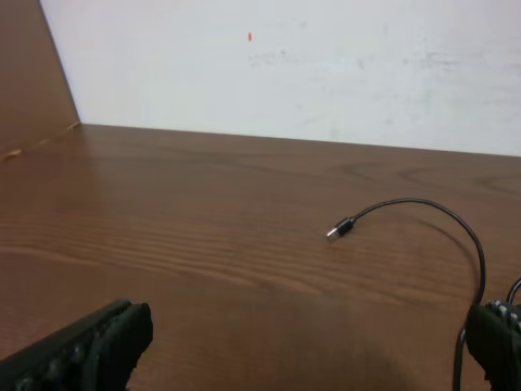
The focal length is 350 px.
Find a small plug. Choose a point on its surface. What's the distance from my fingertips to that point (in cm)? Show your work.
Where the fingertips would meet: pixel (308, 320), depth ≈ 9.5 cm
Small plug: pixel (344, 226), depth ≈ 39.3 cm
Ahead = object depth - fingertip depth = 39.3 - 9.5 = 29.8 cm
Right of the fingertips ≈ 3.7 cm
Down from the fingertips ≈ 0.0 cm
Straight-line distance = sqrt(ahead^2 + right^2 + down^2) = sqrt(29.8^2 + 3.7^2 + 0.0^2) = 30.0 cm
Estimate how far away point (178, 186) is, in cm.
48.0
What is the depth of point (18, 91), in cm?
55.5
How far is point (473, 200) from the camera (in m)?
0.463
